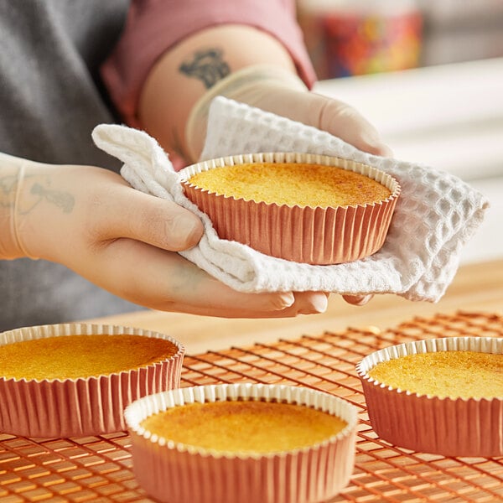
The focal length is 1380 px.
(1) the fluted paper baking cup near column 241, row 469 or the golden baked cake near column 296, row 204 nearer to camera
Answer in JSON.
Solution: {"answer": "fluted paper baking cup"}
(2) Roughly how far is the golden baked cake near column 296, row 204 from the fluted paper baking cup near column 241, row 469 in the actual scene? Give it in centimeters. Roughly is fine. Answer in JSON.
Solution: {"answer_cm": 16}
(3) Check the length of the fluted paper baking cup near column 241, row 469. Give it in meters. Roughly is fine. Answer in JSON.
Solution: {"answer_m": 0.10}
